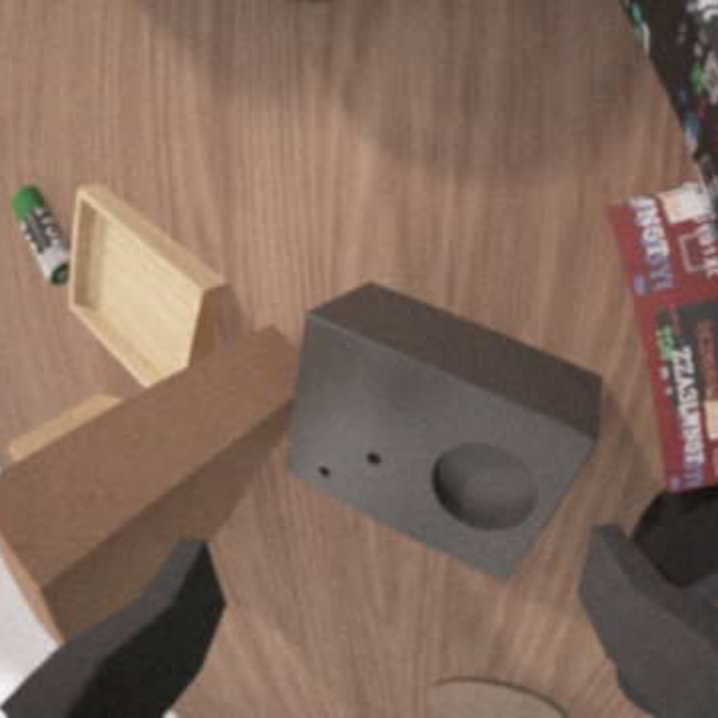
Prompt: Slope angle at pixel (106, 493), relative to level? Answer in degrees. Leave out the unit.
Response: 90

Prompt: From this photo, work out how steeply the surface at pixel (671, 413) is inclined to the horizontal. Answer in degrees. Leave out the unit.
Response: 0

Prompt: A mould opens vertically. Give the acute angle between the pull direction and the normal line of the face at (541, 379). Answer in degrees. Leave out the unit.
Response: 90

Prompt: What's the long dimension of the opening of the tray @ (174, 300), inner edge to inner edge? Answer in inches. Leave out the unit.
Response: 4

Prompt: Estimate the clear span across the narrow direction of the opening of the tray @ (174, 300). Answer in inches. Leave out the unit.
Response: 3

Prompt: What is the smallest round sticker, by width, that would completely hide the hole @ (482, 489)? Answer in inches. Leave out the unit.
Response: 1

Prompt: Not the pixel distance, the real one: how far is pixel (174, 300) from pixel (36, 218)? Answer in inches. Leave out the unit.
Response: 5

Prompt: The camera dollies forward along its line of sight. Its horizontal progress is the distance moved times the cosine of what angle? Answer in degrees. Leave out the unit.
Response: 53

